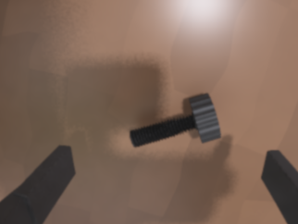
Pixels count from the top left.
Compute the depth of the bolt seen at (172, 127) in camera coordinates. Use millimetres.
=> 132mm
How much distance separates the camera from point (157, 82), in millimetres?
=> 143mm
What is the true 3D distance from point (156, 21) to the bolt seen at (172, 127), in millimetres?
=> 65mm
